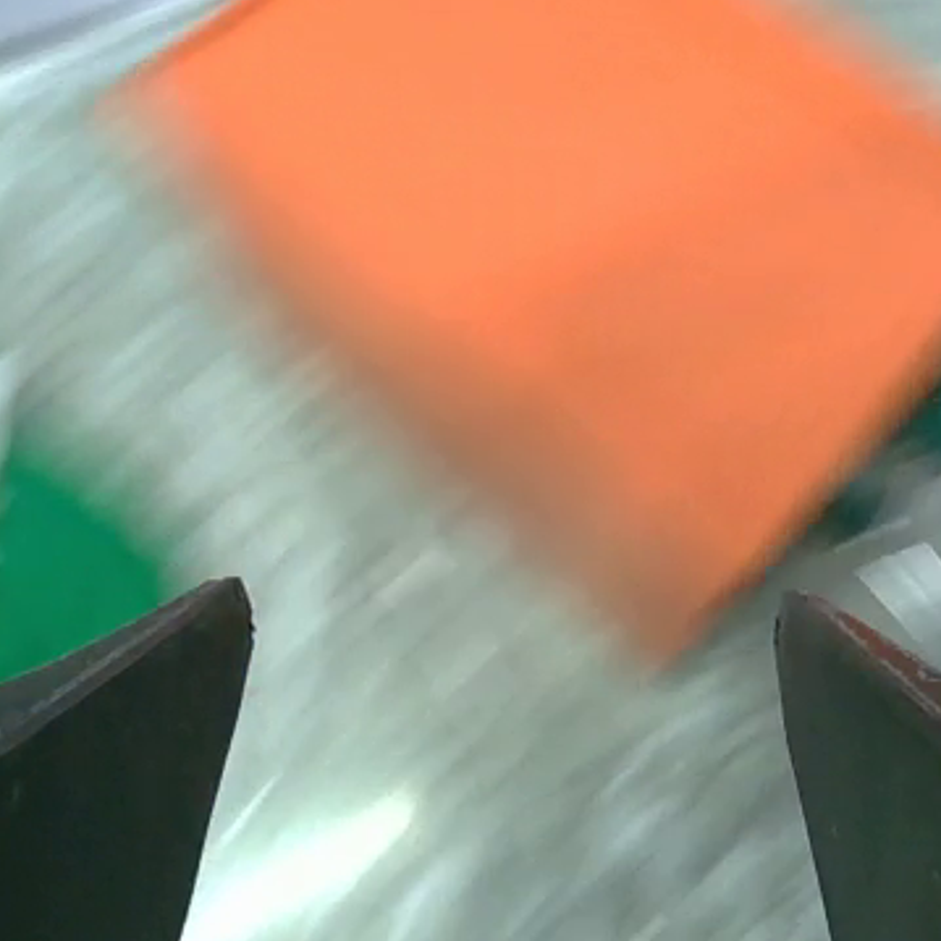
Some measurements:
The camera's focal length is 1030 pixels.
Prompt: Does the right half of the photo contain more or less of the orange box @ (x=622, y=218) than the left half?
Response: More

Prompt: Taking x to grow rightward, would the offset dx = x_centre - x_object for the orange box @ (x=622, y=218) be negative or positive?
Response: Negative

